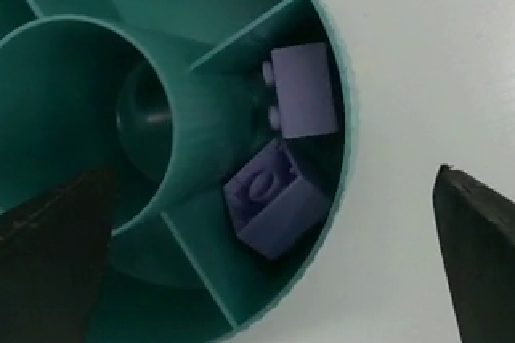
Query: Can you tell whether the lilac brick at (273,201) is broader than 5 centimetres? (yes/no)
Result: no
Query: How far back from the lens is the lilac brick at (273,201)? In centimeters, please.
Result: 22.1
